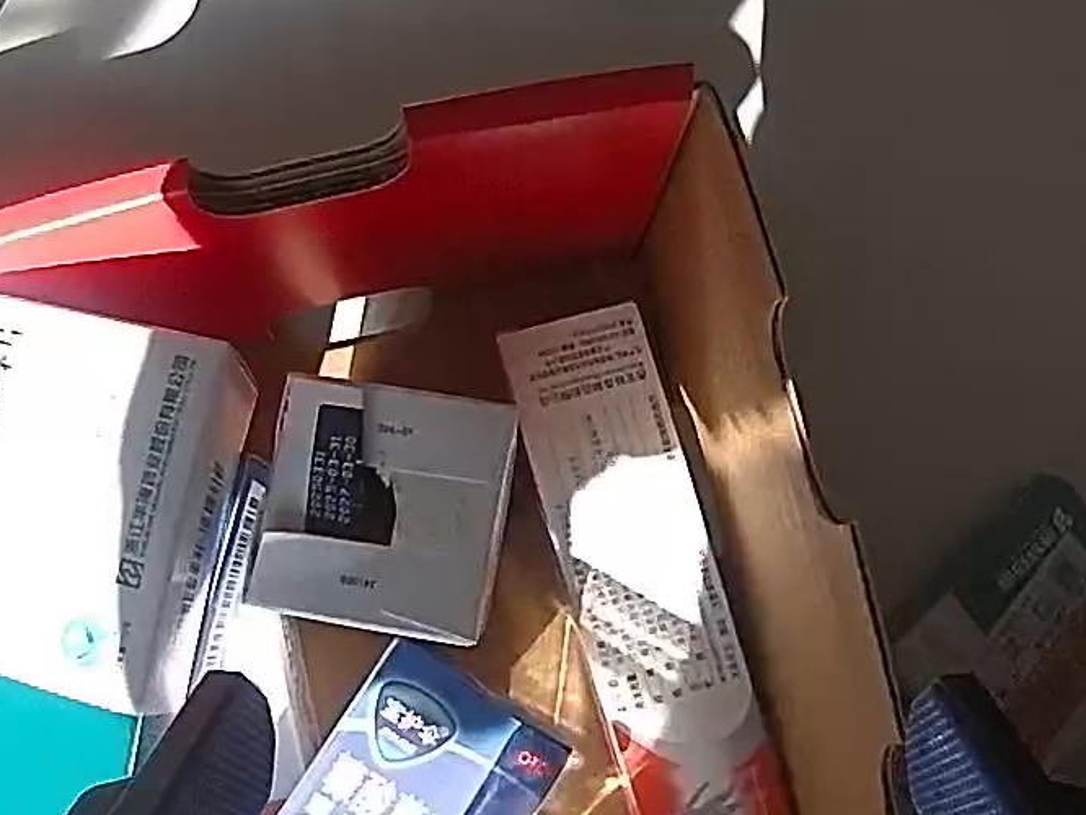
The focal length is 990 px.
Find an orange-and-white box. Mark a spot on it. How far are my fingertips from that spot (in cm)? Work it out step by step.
Where the fingertips would meet: pixel (588, 662), depth ~ 13.1 cm
Orange-and-white box: pixel (591, 405), depth ~ 21.2 cm
Forward = object depth - fingertip depth = 21.2 - 13.1 = 8.1 cm
Right of the fingertips ~ 0.1 cm
Down from the fingertips ~ -3.5 cm
Total distance = sqrt(forward**2 + right**2 + down**2) = sqrt(8.1**2 + 0.1**2 + (-3.5)**2) = 8.8 cm
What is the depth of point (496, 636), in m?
0.204
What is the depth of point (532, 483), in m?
0.212
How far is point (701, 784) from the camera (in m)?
0.196
